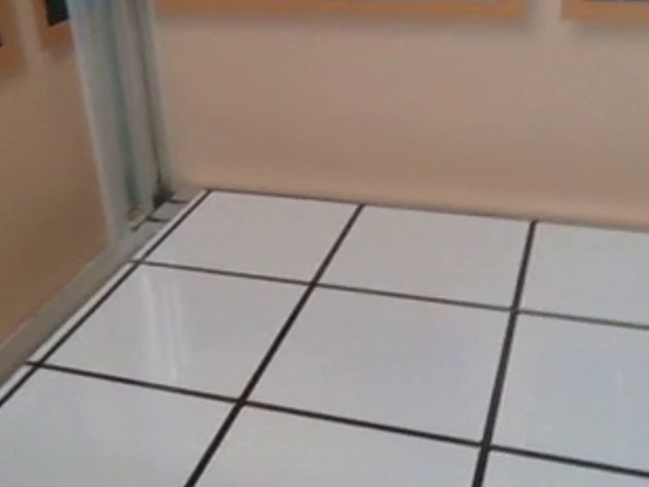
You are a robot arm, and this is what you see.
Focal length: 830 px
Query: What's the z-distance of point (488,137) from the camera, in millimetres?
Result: 511
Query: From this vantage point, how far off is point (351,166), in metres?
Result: 0.544
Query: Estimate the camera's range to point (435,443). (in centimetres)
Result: 31.4
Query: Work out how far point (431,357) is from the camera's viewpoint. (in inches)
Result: 14.4
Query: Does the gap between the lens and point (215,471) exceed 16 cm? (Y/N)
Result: Y
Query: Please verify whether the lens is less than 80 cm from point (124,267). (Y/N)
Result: Y
